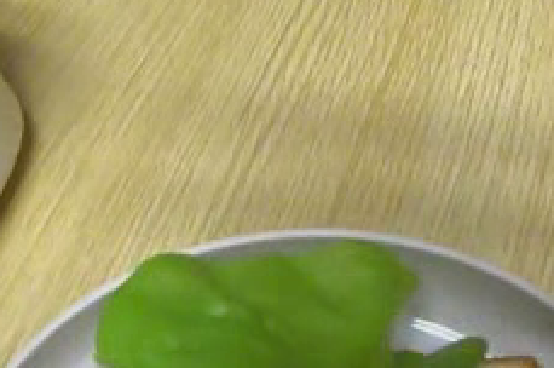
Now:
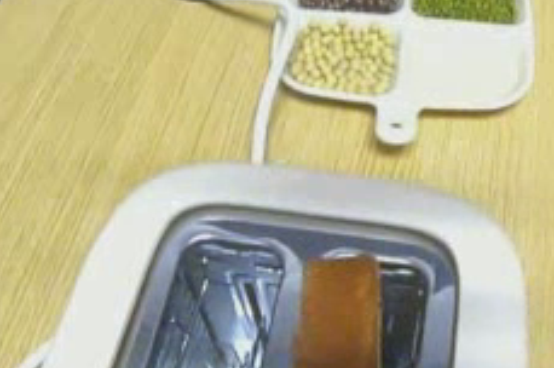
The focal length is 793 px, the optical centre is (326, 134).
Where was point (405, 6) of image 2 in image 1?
out of view
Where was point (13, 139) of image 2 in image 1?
out of view
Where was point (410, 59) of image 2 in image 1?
out of view
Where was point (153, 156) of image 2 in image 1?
out of view
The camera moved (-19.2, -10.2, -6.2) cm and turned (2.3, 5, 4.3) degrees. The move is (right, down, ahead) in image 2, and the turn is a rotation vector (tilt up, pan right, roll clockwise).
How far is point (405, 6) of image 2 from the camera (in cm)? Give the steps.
Match in image 1: out of view, so can't triangulate
Estimated depth ≈ 47.7 cm
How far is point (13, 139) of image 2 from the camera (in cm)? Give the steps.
Match in image 1: out of view, so can't triangulate
Estimated depth ≈ 43.4 cm
